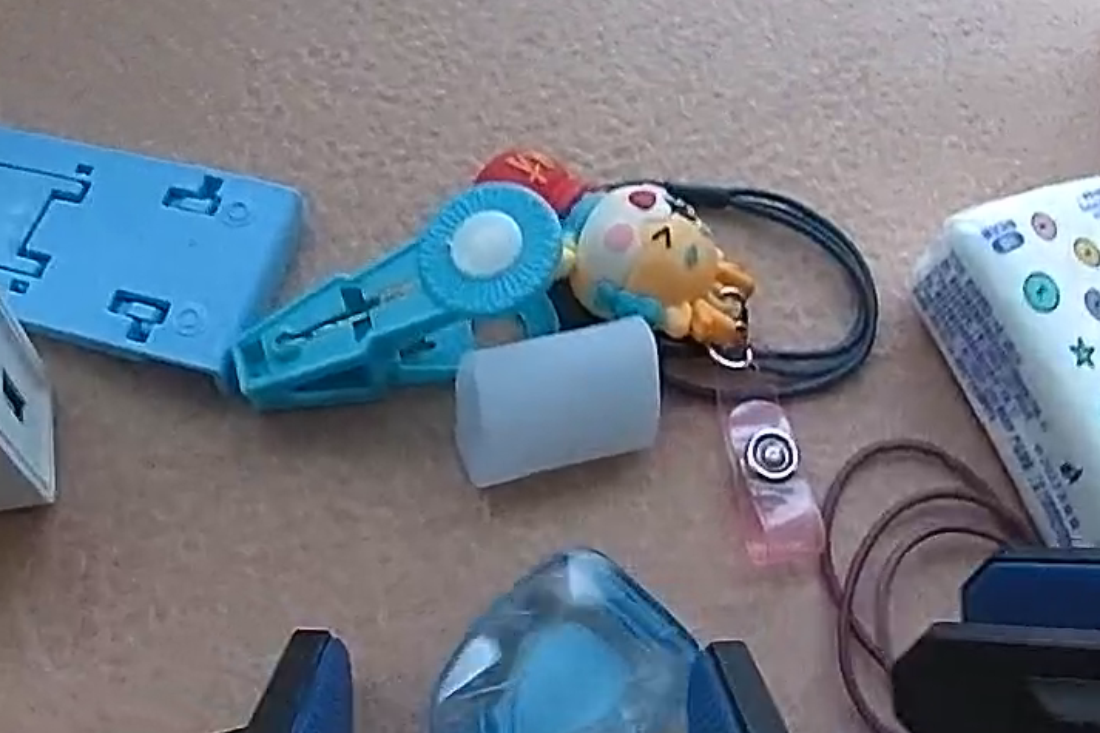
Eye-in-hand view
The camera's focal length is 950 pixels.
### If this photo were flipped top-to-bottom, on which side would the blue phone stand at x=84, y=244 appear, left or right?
left

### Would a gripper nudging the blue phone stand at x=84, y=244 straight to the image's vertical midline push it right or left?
right

